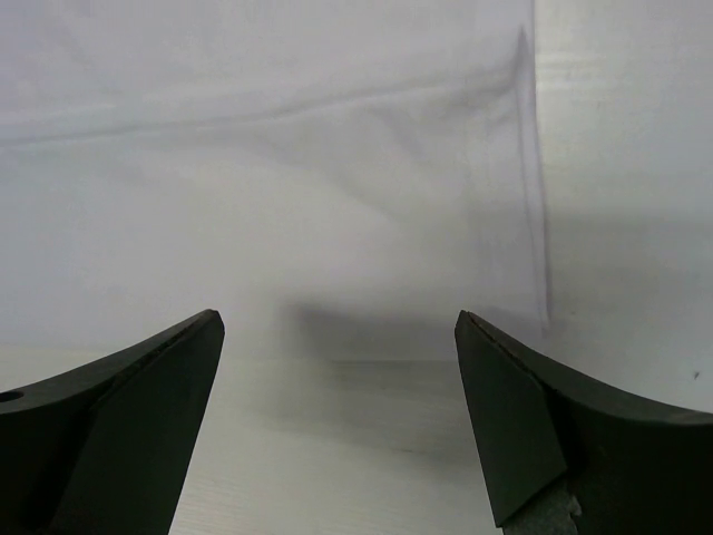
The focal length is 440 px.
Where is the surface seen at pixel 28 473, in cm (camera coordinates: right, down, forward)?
(-4.8, 2.9, 6.2)

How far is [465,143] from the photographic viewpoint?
6.37 inches

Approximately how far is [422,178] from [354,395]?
0.101 m

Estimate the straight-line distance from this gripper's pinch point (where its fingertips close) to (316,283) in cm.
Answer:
4.6

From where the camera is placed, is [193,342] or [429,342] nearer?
[193,342]

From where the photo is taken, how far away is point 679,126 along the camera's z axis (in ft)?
0.470

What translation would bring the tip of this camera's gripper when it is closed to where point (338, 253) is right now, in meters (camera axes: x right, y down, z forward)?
(-0.002, -0.025, 0.037)

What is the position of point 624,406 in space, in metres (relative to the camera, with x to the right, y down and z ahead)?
(0.045, 0.022, 0.073)

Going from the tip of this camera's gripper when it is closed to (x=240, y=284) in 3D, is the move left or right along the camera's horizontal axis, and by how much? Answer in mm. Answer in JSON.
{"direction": "left", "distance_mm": 48}

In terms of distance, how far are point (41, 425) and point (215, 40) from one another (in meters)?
0.163

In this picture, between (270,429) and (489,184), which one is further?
(270,429)

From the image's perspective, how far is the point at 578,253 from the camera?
16.1cm

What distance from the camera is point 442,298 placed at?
17.9cm

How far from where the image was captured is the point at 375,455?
206mm

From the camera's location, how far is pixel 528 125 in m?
0.155

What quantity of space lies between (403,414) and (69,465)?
147 millimetres

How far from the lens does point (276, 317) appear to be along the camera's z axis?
0.202m

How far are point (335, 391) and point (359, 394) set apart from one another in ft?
0.037

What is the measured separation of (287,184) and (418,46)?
0.073 m

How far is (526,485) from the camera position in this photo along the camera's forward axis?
9.1 cm

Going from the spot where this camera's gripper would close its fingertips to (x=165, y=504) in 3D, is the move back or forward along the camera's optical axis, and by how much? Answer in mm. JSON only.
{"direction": "back", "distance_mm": 43}

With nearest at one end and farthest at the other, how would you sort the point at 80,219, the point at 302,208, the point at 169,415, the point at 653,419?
the point at 653,419 < the point at 169,415 < the point at 302,208 < the point at 80,219

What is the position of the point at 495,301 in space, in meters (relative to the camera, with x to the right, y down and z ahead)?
(0.055, 0.011, 0.174)

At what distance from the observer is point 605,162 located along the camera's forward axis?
152 mm

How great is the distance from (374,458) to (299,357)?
2.39 inches

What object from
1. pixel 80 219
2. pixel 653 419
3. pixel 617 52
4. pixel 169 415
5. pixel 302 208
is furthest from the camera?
pixel 80 219

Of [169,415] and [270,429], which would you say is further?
[270,429]
